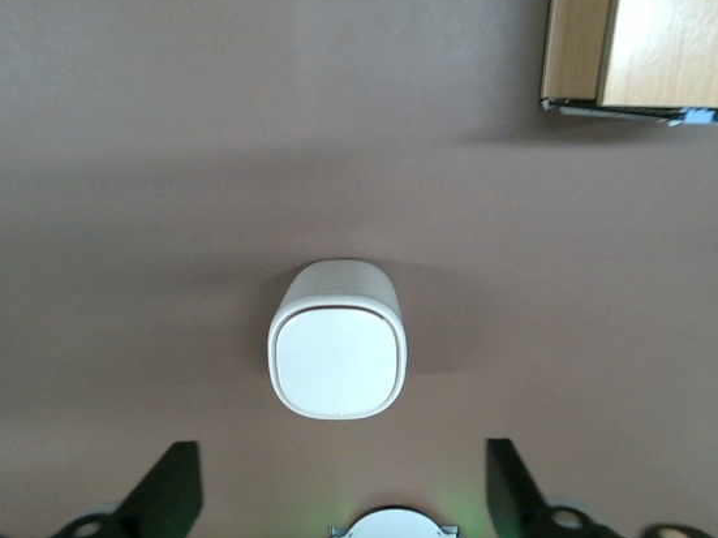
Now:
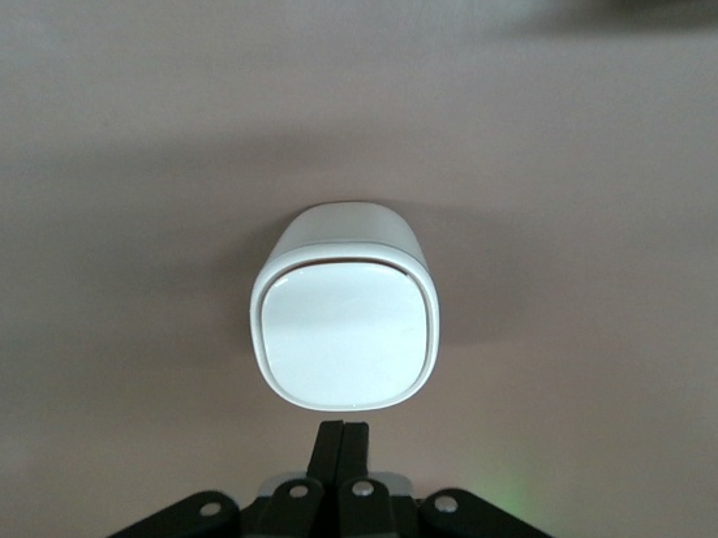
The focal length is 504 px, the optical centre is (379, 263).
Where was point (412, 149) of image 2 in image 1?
[393, 220]
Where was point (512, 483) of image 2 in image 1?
[471, 492]
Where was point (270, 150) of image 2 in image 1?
[284, 217]
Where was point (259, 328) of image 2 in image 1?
[274, 355]
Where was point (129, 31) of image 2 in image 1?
[185, 129]
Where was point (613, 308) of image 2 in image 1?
[550, 347]
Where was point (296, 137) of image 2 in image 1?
[305, 209]
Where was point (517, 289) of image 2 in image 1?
[474, 330]
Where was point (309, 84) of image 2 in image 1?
[317, 170]
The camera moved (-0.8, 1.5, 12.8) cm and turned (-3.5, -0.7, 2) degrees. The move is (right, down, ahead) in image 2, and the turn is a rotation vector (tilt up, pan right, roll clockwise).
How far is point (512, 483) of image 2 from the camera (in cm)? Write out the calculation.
Same point in image 1: (471, 492)
Lens distortion: small
With the camera's turn undone = (471, 492) rotated by (3.5, 0.7, -2) degrees = (482, 453)
Disparity in x = 482 - 512 = -30 px
Pixels from centre = 482 - 379 = 103 px
Depth = (focal length × move right - pixels from centre × move ahead) / disparity = (504 × (-0.8) - 103 × 12.8) / (-30) = (-403.2 - 1318.4) / (-30) = -1721.6 / (-30) = 57.4 cm
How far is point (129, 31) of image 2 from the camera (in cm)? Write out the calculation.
Same point in image 1: (185, 129)
Lens distortion: small
With the camera's turn undone = (185, 129) rotated by (3.5, 0.7, -2) degrees = (183, 103)
Disparity in y = 103 - 31 = 72 px
Pixels from centre = 103 - 263 = -160 px
Depth = (focal length × move down - pixels from centre × move ahead) / disparity = (504 × 1.5 - (-160) × 12.8) / 72 = (756 - (-2048)) / 72 = 2804 / 72 = 38.9 cm
